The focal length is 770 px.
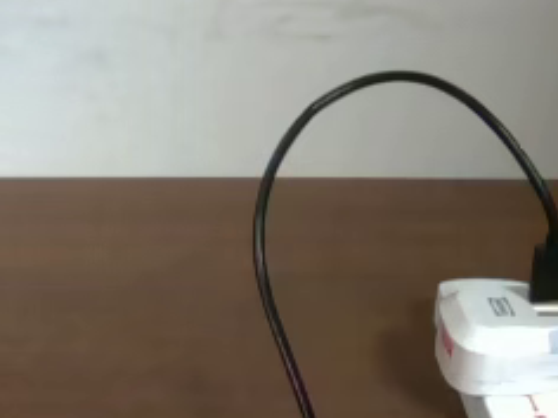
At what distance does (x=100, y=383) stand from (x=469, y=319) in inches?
7.30

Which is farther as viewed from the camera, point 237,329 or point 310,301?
point 310,301

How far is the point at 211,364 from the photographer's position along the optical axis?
1.331ft

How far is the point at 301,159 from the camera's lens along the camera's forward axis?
630 mm

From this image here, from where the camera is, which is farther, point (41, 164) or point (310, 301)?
point (41, 164)

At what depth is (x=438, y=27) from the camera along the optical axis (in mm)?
584

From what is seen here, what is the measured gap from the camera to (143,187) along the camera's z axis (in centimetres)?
60.8

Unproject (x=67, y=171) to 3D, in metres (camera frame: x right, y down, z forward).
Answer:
(-0.174, -0.031, 0.619)

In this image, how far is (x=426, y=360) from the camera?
0.418 meters

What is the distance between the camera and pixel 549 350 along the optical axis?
34.7 cm

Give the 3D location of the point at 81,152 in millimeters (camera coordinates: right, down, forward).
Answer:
(-160, -45, 613)

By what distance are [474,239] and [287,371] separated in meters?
0.208

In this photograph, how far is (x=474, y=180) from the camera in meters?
0.642

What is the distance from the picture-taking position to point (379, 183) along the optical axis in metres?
0.632

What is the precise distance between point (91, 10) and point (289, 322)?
0.283m

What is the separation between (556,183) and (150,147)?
32.7cm

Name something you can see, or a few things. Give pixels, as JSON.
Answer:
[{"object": "cable", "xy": [292, 360]}]
